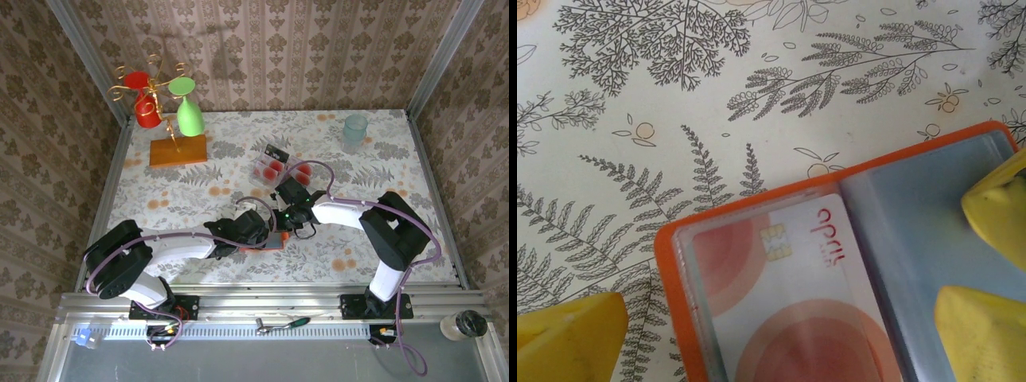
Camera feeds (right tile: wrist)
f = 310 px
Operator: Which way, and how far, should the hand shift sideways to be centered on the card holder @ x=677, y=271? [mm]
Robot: left 36
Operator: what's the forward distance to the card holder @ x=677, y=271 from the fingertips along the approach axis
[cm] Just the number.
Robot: 1.5
